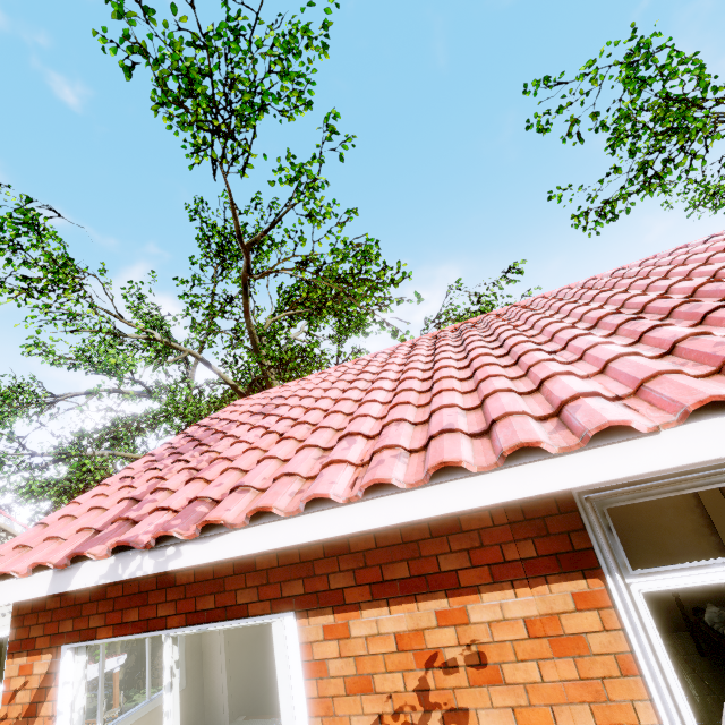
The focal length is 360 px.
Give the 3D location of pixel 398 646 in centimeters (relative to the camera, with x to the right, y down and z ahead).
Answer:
(28, 224, 287)

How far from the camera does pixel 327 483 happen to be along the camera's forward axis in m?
2.81

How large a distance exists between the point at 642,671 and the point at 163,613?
411 cm

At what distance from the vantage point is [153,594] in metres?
3.81

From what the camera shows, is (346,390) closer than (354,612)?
No

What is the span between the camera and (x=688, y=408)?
80.4 inches

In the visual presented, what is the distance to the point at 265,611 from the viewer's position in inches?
131

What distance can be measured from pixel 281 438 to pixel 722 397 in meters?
3.92

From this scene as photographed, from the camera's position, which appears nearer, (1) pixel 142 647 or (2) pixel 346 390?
(2) pixel 346 390

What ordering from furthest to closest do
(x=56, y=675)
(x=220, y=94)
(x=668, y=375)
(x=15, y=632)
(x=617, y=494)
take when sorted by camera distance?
(x=220, y=94), (x=15, y=632), (x=56, y=675), (x=617, y=494), (x=668, y=375)

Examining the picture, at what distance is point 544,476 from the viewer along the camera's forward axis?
2271 millimetres

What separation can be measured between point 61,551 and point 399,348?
613 cm

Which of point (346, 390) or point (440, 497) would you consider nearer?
point (440, 497)

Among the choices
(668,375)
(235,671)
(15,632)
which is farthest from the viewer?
(235,671)

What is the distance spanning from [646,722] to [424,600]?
1.47 m

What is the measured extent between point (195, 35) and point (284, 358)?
9.53 metres

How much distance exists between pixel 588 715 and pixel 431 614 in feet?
3.61

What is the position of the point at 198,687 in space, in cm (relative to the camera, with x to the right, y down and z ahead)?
(-282, 560, 625)

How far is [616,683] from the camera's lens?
2.36 metres

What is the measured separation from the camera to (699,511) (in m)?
5.98

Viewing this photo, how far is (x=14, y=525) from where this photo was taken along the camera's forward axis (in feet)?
35.4

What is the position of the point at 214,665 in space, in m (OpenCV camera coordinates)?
(-2.59, 5.32, 6.36)

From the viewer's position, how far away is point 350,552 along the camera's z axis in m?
3.19
